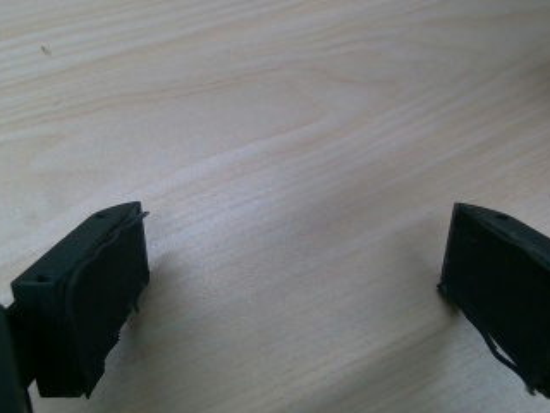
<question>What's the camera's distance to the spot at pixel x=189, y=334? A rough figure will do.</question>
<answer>about 10 centimetres</answer>
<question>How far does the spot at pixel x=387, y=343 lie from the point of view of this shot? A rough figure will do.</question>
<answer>about 10 centimetres</answer>
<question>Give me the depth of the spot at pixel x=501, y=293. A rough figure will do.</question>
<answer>about 7 centimetres</answer>
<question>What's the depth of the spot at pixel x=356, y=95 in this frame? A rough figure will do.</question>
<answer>about 14 centimetres</answer>
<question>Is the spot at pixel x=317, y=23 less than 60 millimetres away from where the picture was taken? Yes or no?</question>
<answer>no</answer>
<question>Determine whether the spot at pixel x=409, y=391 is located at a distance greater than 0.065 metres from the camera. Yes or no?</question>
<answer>yes</answer>
